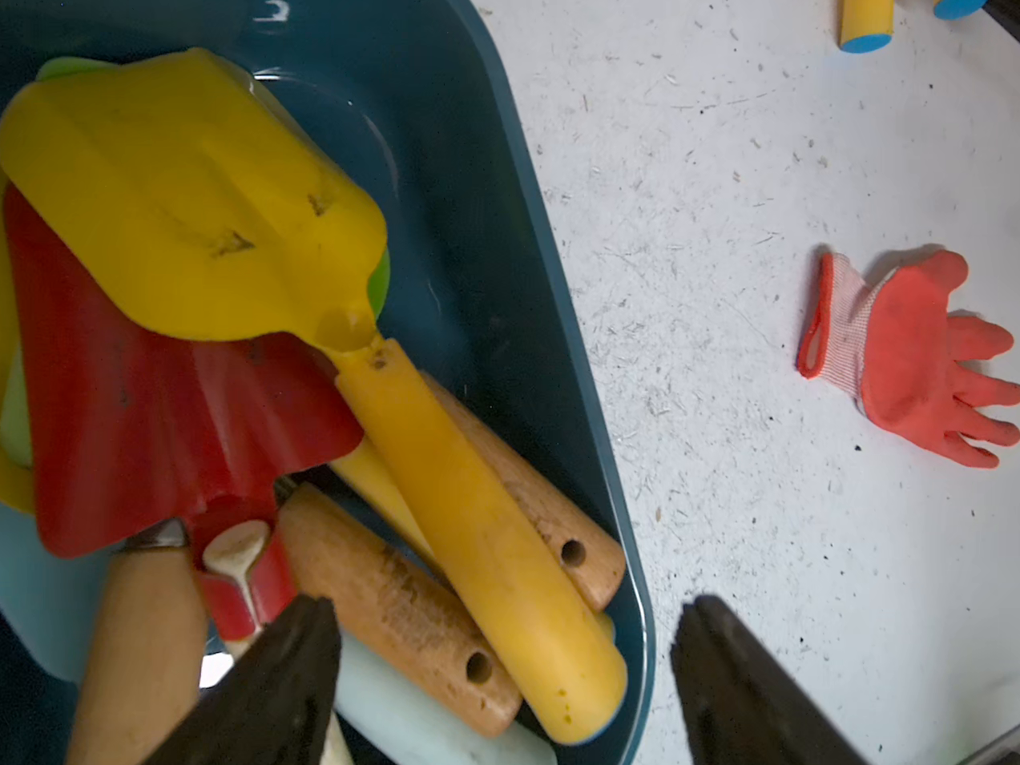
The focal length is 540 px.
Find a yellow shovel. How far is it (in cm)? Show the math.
Pixel: (230, 238)
Endpoints: (73, 75), (590, 609)
Apparent size = √((590 - 73)² + (609 - 75)²) = 743 px
Real size ≈ 17.8 cm
Depth = focal length × real size / apparent size = 540 × 17.8 / 743 = 12.9 cm
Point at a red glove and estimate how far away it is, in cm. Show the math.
Pixel: (887, 345)
Endpoints: (900, 435), (944, 251)
Apparent size = √((944 - 900)² + (435 - 251)²) = 189 px
Real size ≈ 11.9 cm
Depth = focal length × real size / apparent size = 540 × 11.9 / 189 = 34.0 cm
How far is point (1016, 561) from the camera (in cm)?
42.9
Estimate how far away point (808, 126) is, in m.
0.311
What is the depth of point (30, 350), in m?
0.118
